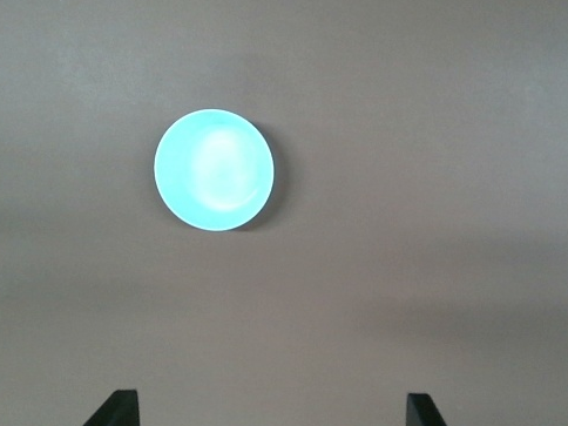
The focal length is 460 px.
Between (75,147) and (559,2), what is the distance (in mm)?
521

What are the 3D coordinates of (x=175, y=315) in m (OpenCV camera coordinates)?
(-0.125, 0.118, 0.525)

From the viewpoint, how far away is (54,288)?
1.748 ft

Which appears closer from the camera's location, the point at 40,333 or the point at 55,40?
the point at 55,40

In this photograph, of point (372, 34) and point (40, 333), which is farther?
point (40, 333)

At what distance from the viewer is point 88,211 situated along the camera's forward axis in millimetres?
516

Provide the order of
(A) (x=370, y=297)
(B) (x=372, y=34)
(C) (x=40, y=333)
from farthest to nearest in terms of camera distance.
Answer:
(C) (x=40, y=333) > (A) (x=370, y=297) > (B) (x=372, y=34)

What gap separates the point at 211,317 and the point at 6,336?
0.251 metres

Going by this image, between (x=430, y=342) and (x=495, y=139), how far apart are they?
0.234m

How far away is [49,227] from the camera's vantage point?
1.715ft

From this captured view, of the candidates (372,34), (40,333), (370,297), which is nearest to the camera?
(372,34)

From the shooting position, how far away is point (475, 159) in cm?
47.2

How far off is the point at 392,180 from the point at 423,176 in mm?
33

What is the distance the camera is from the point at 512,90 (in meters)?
0.460

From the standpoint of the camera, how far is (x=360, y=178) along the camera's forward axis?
0.486 meters

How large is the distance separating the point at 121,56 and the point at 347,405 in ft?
1.516

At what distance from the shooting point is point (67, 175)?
512 mm

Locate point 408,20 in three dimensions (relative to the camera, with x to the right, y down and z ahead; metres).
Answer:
(0.126, -0.193, 0.460)

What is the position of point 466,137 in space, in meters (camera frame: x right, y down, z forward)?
(0.191, -0.079, 0.470)

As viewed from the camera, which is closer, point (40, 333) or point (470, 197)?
point (470, 197)

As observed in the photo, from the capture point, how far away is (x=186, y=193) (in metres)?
0.484

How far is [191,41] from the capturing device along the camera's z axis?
48.1 centimetres

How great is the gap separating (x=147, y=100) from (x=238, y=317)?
0.257 m
